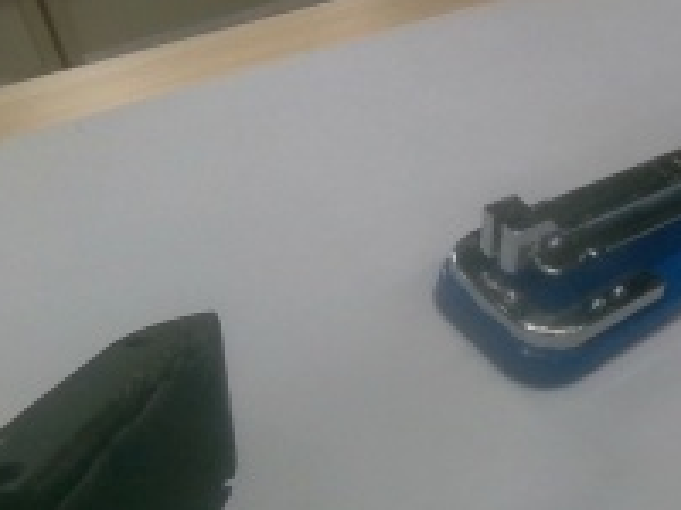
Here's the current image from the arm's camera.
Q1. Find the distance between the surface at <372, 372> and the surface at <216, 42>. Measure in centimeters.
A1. 29.1

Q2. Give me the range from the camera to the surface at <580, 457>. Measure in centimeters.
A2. 17.8

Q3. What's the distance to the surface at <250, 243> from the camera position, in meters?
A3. 0.262

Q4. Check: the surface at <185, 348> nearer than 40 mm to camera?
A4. No.

